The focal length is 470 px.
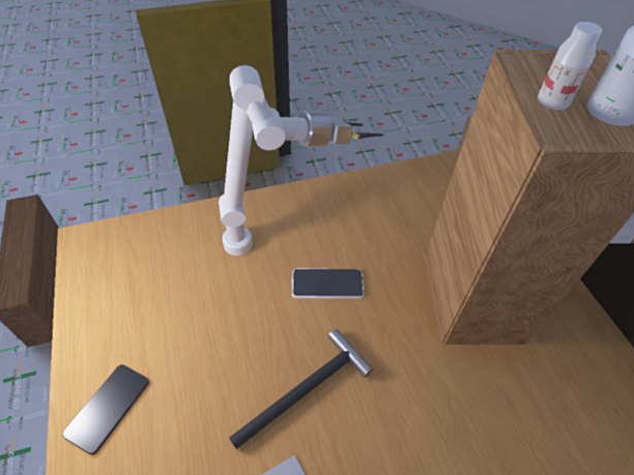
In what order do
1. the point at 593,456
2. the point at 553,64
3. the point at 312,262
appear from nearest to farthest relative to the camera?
the point at 553,64, the point at 593,456, the point at 312,262

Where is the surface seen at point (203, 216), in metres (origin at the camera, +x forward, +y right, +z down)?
(1.189, -0.288, -0.052)

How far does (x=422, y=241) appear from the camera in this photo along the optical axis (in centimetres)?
115.2

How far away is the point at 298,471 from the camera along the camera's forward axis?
81.5cm

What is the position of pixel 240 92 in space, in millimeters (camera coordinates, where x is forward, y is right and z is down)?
(784, -127, -243)

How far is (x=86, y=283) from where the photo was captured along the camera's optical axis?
105.6 centimetres

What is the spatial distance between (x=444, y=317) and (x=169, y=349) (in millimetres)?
571

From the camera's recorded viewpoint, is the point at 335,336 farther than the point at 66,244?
No

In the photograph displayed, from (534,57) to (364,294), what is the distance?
0.571m

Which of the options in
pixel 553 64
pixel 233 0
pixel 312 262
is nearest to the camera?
pixel 553 64

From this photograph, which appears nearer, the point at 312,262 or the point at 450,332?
the point at 450,332

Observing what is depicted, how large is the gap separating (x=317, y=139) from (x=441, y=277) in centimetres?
39.3

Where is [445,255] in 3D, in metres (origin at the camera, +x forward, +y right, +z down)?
(0.958, 0.264, 0.036)

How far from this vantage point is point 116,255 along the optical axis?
110.7 centimetres

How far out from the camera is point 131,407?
34.65 inches

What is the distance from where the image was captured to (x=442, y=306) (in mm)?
978

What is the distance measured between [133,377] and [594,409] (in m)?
0.895

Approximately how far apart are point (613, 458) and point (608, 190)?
1.741 ft

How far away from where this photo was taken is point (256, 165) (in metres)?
2.614

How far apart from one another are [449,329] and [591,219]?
36.3 centimetres

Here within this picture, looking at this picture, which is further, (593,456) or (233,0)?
(233,0)

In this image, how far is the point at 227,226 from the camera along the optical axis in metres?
1.030

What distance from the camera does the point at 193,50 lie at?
6.618ft
